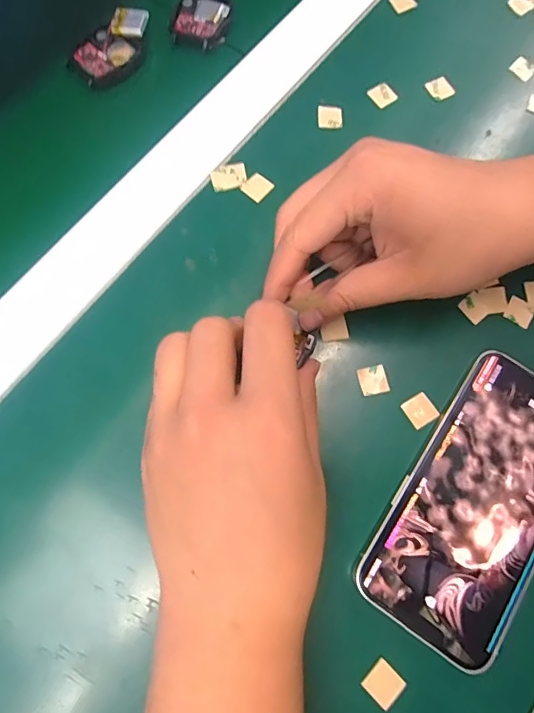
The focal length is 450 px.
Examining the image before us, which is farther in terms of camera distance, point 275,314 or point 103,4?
point 103,4

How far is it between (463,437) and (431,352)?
0.164 ft

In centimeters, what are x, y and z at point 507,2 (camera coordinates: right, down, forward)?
(17.3, -25.4, 32.5)

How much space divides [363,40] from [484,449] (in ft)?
0.920

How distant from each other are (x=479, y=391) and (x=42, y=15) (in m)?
1.374

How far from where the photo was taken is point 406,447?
24.1 centimetres

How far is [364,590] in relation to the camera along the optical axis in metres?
0.211

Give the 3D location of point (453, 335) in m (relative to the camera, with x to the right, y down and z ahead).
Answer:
(0.106, -0.012, 0.258)

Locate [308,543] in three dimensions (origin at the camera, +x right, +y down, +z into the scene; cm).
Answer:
(1.6, 7.2, 17.4)

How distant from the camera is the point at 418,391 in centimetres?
24.7

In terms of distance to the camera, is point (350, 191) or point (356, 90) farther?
point (356, 90)

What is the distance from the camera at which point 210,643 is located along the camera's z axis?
0.163 metres

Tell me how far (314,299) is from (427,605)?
15.6 centimetres

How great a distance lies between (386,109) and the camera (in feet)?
0.974

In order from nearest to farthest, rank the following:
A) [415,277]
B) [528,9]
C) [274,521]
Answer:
[274,521], [415,277], [528,9]

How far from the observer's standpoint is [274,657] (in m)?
0.163

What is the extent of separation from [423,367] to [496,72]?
8.74 inches

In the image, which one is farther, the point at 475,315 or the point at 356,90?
the point at 356,90

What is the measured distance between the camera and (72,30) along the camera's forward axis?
3.703 feet

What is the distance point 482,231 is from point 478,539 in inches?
5.71

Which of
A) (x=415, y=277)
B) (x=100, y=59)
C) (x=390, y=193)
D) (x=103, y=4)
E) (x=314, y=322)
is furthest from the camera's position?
(x=103, y=4)

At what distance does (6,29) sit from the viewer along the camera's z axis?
42.79 inches

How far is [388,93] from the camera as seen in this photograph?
296 mm
